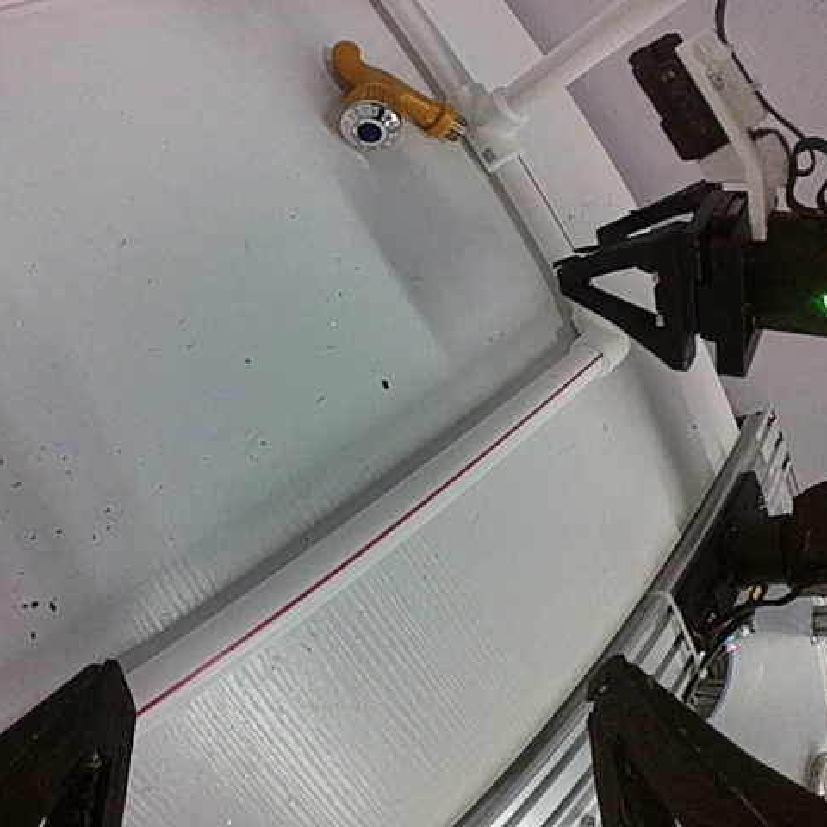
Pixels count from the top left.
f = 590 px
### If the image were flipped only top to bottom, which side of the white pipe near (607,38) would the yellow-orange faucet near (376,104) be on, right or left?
Left

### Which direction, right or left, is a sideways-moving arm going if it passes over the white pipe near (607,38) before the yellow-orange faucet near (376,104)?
Left

